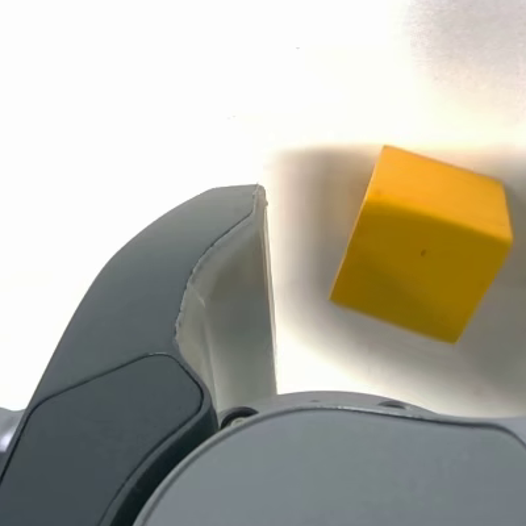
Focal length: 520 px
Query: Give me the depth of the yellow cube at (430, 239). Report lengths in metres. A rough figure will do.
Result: About 0.14 m
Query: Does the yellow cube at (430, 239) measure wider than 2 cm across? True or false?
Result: True
